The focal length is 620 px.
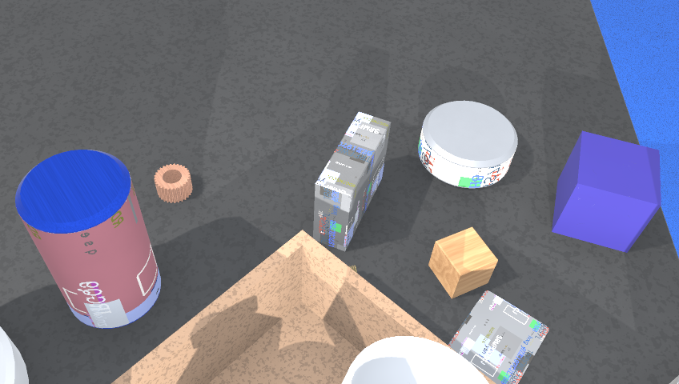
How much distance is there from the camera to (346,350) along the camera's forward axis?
0.437 m

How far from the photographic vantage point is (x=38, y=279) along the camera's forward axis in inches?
18.24

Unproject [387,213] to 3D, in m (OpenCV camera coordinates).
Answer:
(0.041, 0.018, 0.524)

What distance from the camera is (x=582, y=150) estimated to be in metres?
0.498

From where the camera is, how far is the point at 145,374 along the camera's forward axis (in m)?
0.343

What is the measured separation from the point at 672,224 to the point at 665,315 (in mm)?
1339

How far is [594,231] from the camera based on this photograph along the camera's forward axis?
0.505m

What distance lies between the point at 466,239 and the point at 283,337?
155 millimetres

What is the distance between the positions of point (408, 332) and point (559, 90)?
15.07 inches

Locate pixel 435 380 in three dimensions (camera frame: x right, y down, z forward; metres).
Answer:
(0.053, 0.104, 0.338)

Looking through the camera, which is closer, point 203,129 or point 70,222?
point 70,222

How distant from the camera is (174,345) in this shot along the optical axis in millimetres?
355

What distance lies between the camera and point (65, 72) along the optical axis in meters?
0.619

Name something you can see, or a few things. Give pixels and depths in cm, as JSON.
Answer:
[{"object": "gear", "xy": [173, 183], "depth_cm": 50.9}, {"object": "can", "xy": [91, 236], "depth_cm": 35.9}, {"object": "cube", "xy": [607, 191], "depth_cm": 47.0}, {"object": "box", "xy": [350, 181], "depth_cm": 45.1}]

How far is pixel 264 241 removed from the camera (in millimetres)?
498

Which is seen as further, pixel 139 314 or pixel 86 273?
pixel 139 314

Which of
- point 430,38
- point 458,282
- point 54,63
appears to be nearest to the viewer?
point 458,282

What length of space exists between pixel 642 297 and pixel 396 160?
23.1 centimetres
